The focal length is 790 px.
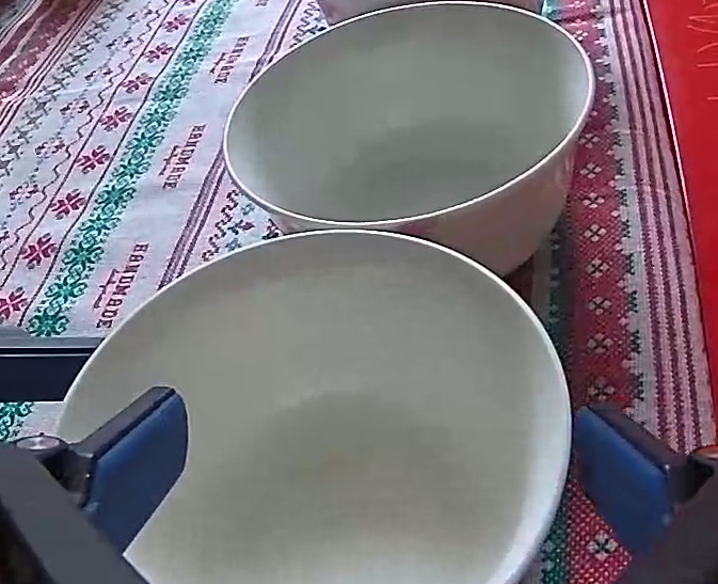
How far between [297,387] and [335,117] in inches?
4.61

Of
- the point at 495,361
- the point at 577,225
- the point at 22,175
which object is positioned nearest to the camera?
the point at 495,361

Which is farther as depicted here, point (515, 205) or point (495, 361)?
point (515, 205)

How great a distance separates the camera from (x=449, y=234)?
19.2 cm

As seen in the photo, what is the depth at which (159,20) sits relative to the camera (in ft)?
1.375

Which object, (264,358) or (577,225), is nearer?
(264,358)

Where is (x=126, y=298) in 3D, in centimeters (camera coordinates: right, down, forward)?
(-8.3, 0.3, 27.4)

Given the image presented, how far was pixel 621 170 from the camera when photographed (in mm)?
257

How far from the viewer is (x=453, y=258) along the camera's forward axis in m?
0.162

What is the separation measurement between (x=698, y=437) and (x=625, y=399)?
22 millimetres

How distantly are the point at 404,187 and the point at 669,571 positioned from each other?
0.213 m

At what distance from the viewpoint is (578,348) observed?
21.5cm

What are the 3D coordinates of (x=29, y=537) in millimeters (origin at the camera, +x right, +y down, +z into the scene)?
(-33, 25, 73)

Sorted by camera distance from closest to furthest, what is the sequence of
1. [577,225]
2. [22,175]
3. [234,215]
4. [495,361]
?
1. [495,361]
2. [577,225]
3. [234,215]
4. [22,175]

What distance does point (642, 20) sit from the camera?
314 mm

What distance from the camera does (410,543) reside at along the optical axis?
0.157 m

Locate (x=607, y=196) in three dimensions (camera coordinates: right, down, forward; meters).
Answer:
(0.081, -0.030, 0.250)

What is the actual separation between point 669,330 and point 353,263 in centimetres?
9.7

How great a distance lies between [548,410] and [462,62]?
15.2 centimetres

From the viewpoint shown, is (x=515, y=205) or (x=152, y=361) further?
(x=515, y=205)

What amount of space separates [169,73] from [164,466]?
0.290 meters

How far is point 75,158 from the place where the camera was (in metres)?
0.345

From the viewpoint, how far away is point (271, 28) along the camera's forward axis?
0.379 m
